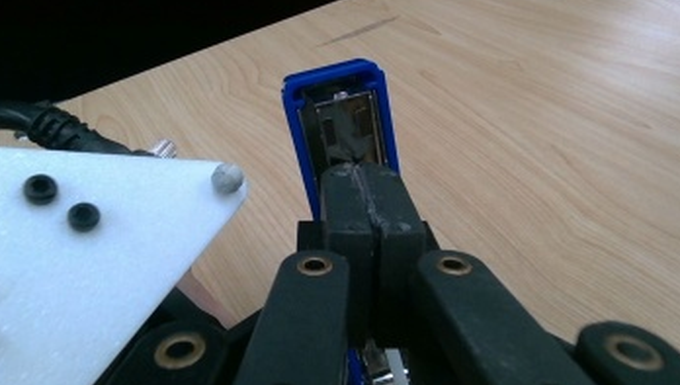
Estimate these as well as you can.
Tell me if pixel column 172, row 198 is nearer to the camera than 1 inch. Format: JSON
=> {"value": false}
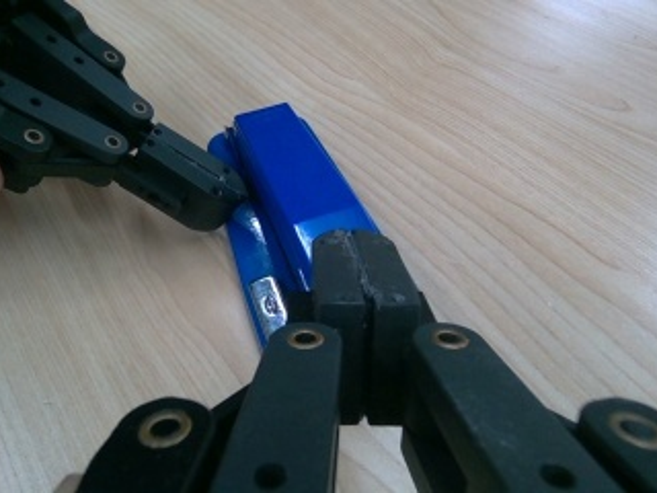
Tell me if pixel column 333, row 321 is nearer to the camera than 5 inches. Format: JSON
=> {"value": true}
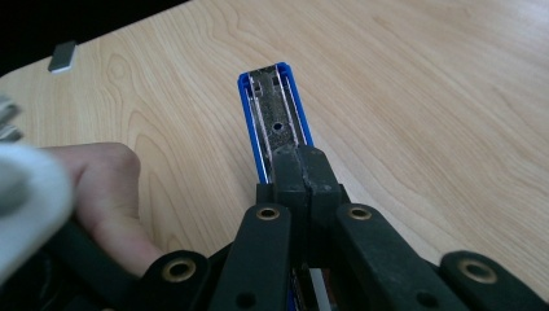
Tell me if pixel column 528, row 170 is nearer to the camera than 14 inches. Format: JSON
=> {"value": true}
